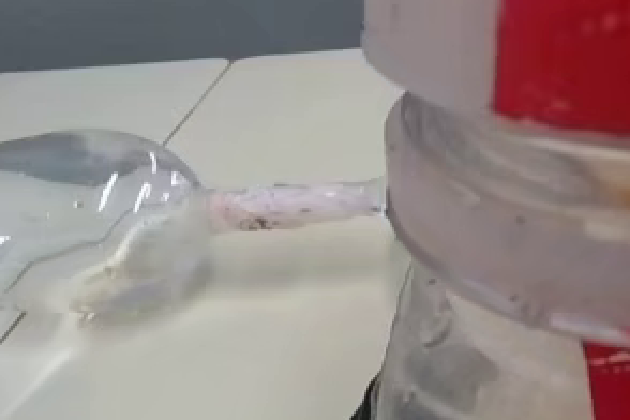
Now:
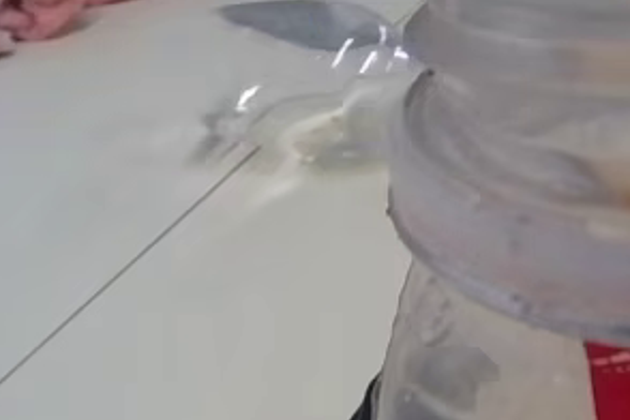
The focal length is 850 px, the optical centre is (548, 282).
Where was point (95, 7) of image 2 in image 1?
out of view
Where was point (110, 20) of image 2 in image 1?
out of view
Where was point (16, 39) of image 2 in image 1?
out of view
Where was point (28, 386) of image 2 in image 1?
out of view
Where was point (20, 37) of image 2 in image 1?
out of view
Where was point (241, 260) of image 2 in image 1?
out of view
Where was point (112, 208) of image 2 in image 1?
out of view
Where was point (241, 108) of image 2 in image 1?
out of view
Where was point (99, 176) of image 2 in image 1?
out of view
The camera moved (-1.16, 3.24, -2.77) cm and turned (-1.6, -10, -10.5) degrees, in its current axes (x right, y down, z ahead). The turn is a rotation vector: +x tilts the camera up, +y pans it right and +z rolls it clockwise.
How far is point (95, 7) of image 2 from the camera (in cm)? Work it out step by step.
In image 1: out of view, so can't triangulate
Estimated depth ≈ 58.6 cm
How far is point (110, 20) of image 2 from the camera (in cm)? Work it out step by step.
In image 1: out of view, so can't triangulate
Estimated depth ≈ 56.4 cm
